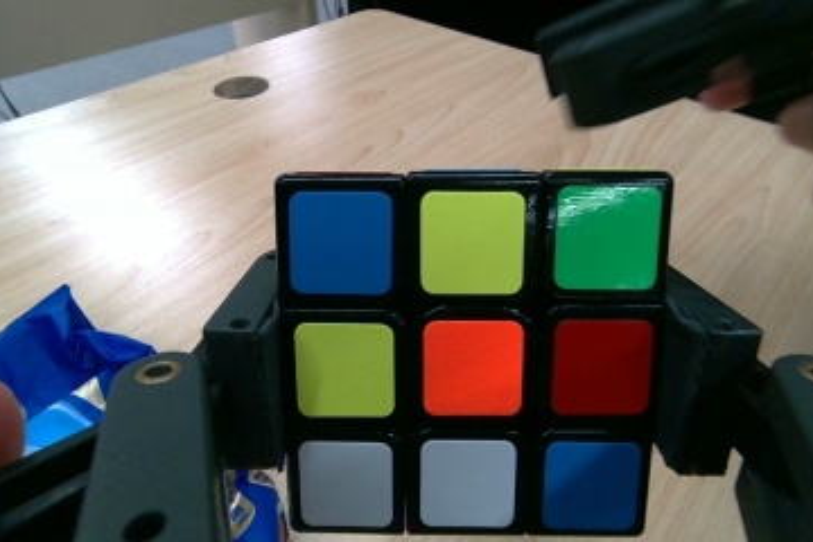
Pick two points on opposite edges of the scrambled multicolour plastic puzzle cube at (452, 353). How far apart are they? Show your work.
Real span ≈ 5.6 cm
Edges: (281, 353), (658, 353)
Span in the image = 658 - 281 = 377 px
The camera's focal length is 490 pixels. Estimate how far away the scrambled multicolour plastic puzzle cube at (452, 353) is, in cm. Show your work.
Depth = focal length * real span / span in the image = 490 * 5.6 / 377 = 7.3 cm
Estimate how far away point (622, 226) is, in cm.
7.1
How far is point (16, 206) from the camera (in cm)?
30.9
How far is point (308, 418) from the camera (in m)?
0.076
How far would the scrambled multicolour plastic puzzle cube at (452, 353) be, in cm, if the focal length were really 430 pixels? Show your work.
Depth = focal length * real span / span in the image = 430 * 5.6 / 377 = 6.4 cm
